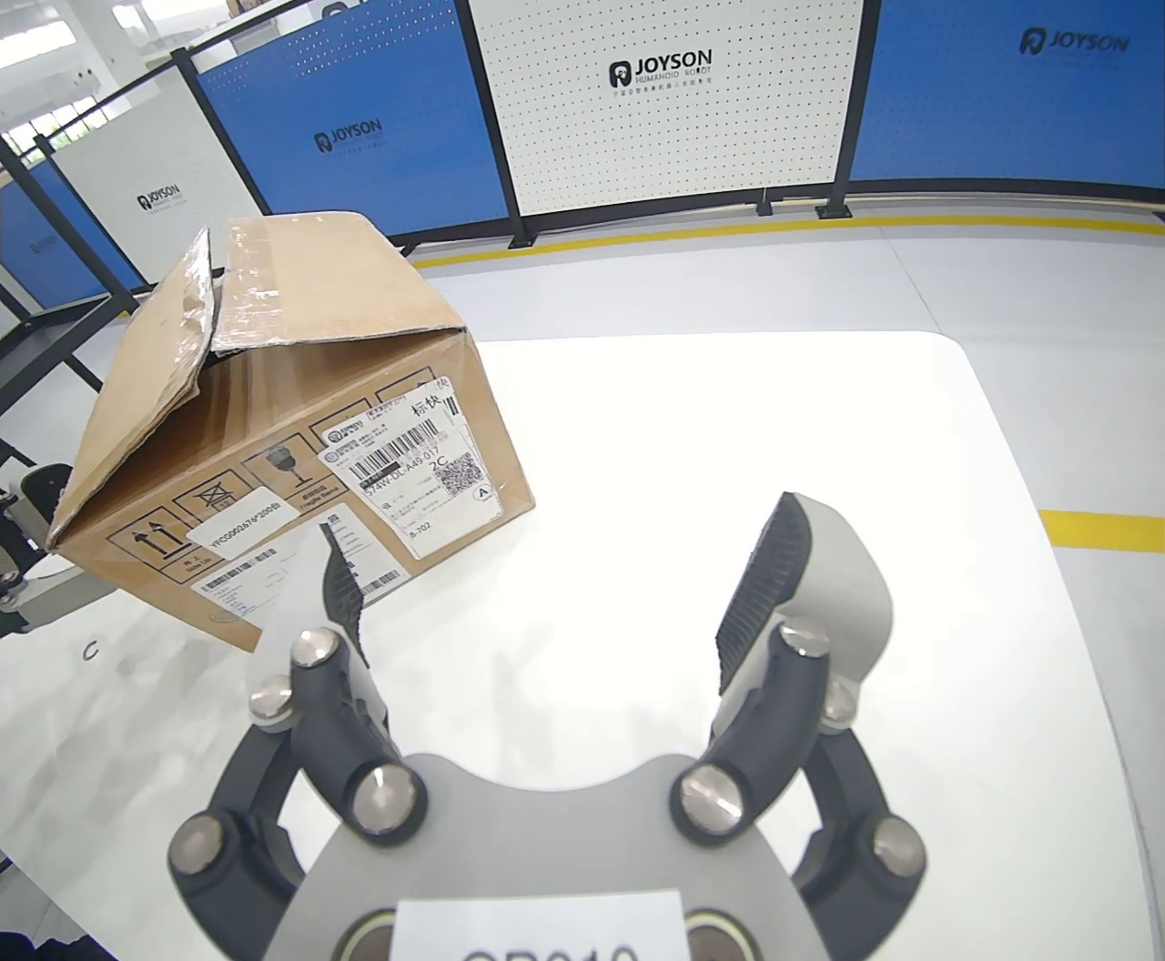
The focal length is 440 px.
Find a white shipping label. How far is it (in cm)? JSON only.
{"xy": [410, 455], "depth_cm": 26.6}
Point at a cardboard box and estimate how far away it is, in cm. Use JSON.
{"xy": [341, 399], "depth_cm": 22.3}
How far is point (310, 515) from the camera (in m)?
0.26
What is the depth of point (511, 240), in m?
2.31
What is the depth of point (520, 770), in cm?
24.4
